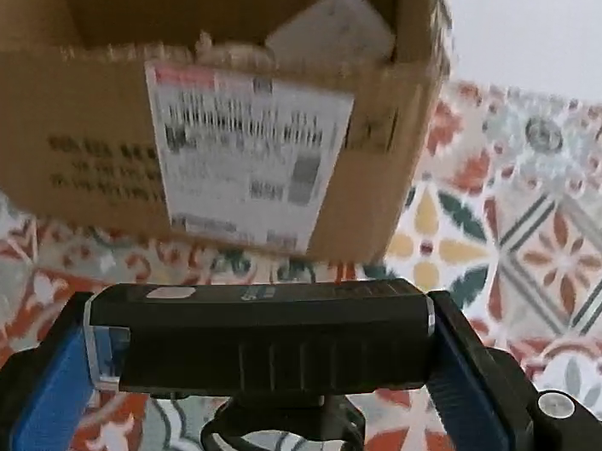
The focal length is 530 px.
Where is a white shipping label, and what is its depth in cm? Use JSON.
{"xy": [250, 150], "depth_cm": 21.2}
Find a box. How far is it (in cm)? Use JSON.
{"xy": [65, 31], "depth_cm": 35.3}
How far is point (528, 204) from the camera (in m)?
0.308
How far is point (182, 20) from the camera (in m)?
0.348
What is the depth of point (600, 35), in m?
0.408
